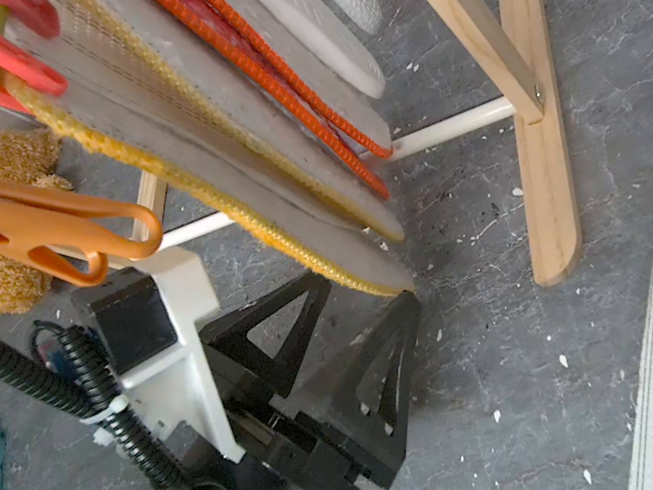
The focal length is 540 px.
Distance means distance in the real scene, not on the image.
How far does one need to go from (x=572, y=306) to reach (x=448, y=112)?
6.74 inches

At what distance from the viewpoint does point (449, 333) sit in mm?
344

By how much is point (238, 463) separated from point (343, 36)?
24.8 centimetres

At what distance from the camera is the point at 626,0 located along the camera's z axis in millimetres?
312

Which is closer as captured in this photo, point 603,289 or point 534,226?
point 603,289

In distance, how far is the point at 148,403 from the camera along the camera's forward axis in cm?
24.9

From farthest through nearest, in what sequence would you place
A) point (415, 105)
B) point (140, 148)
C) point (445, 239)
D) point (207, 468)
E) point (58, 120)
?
point (415, 105) → point (445, 239) → point (207, 468) → point (140, 148) → point (58, 120)

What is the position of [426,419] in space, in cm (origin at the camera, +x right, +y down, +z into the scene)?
(6.5, 10.3, 34.1)

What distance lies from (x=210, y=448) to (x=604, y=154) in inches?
10.23

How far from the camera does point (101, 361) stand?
24.5cm

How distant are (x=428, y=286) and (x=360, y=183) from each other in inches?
3.28

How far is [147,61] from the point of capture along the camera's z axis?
241 millimetres

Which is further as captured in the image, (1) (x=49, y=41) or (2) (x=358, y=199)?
(2) (x=358, y=199)

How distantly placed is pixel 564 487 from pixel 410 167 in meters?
0.230

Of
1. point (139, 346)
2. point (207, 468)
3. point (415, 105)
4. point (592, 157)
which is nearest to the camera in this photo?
point (139, 346)

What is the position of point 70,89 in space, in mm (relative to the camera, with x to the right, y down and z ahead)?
(-83, -50, 209)

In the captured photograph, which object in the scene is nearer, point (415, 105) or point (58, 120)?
point (58, 120)

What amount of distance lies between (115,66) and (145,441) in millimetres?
142

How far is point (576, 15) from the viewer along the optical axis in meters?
0.335

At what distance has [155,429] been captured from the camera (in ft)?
0.832

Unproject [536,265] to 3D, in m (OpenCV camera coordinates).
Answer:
(0.125, 0.012, 0.301)

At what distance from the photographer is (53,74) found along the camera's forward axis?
198mm

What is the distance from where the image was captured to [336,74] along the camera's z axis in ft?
1.160
